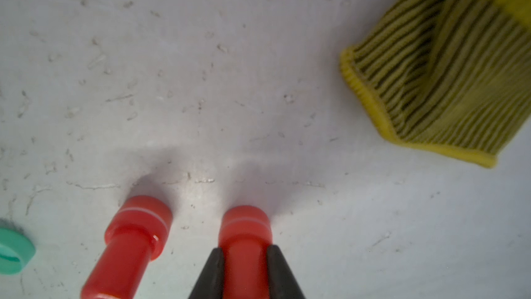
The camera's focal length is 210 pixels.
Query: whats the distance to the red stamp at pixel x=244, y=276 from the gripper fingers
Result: I'd put it at 1.7 centimeters.
